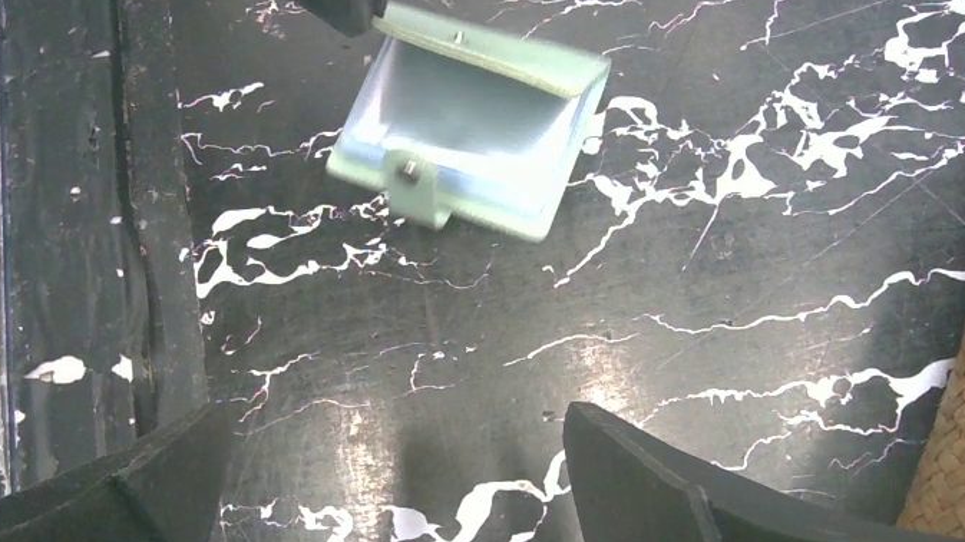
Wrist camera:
sideways offset the woven tray at (958, 501) vs gripper
[mm] Tell me briefly.
168 mm to the right, roughly.
